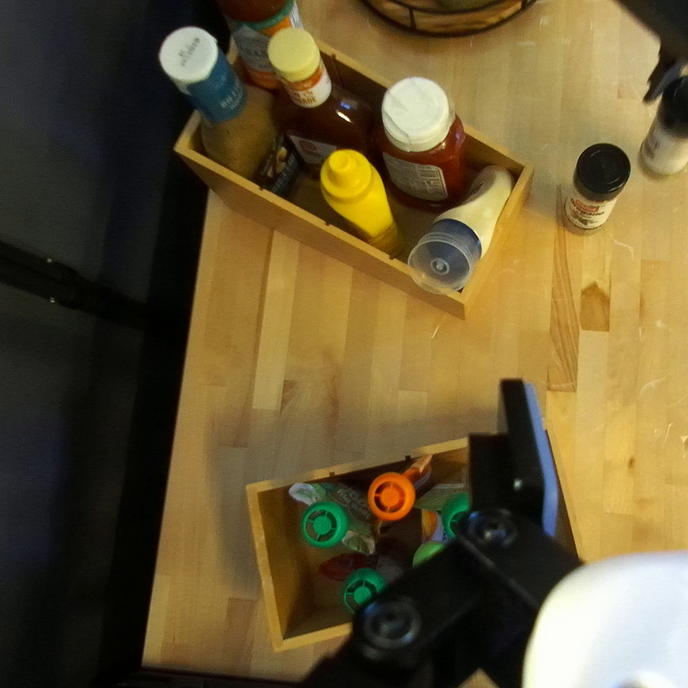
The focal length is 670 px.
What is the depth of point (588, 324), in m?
0.642
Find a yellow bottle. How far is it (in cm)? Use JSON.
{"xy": [350, 180], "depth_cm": 51.6}
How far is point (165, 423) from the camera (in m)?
0.830
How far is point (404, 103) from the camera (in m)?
0.517
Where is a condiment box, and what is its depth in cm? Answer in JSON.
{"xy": [299, 216], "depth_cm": 57.2}
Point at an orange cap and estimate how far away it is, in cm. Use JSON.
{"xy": [392, 493], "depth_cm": 45.8}
